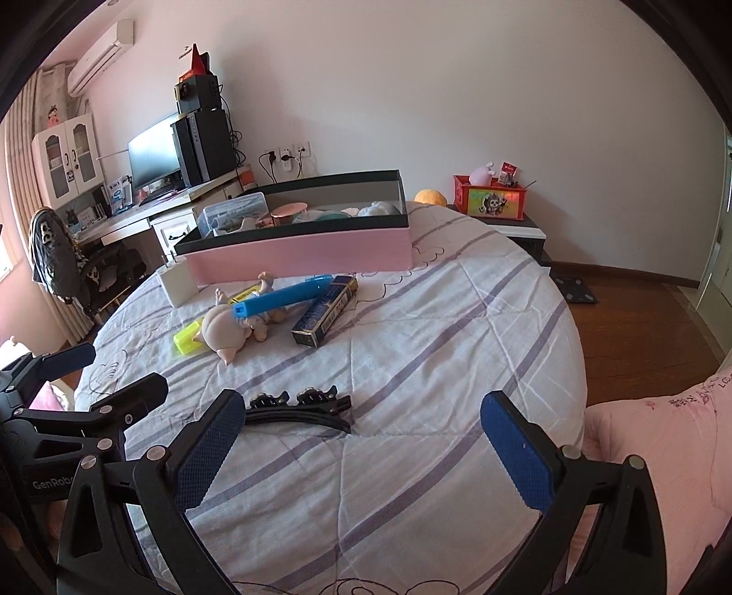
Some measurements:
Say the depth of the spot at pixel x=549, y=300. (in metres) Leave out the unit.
0.216
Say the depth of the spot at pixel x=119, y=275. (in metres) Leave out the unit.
1.292
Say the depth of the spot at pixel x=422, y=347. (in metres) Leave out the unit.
0.193
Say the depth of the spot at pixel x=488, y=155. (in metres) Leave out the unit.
1.163
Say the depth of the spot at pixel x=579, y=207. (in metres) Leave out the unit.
1.194
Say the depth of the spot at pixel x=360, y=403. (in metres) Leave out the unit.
0.164
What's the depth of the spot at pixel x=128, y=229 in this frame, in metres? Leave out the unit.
1.040
